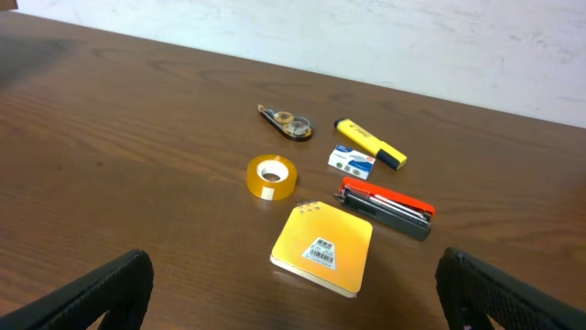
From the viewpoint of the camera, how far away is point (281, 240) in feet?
0.88

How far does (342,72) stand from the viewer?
0.59 metres

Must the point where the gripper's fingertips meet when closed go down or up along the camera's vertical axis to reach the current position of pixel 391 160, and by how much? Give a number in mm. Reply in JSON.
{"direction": "up", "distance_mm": 39}

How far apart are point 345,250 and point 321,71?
1.374 ft

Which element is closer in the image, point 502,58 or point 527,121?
point 502,58

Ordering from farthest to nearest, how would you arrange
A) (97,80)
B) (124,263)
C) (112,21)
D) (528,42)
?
(112,21) → (528,42) → (97,80) → (124,263)

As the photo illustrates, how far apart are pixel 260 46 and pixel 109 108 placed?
0.30m

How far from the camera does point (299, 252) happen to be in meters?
0.26

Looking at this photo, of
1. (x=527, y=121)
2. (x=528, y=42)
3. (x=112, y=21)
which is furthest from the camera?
(x=112, y=21)

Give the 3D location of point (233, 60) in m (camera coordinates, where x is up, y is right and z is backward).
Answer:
(0.203, -0.113, -0.585)

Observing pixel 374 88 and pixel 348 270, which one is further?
pixel 374 88

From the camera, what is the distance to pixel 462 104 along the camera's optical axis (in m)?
0.58

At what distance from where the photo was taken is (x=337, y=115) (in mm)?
476

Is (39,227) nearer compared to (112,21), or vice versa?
(39,227)

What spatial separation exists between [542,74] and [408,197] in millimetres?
432

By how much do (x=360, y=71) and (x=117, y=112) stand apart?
1.403 feet

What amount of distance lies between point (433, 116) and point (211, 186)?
407 millimetres

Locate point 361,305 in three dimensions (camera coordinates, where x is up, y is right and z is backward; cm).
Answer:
(-11.7, 5.9, -24.5)

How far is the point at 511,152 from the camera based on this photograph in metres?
0.47

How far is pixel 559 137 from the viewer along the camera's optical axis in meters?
0.53

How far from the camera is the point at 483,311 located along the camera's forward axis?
2.88 inches

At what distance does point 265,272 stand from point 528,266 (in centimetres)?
26.8

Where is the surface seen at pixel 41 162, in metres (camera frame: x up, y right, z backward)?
(0.001, -0.267, -0.316)

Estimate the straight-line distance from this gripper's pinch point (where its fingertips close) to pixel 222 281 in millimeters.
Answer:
172

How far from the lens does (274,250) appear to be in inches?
10.22

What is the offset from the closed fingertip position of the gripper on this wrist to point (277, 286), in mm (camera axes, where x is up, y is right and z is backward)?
(-68, -10, -154)

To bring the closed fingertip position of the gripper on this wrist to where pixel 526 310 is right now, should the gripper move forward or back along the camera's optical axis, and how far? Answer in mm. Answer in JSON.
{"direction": "back", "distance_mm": 34}
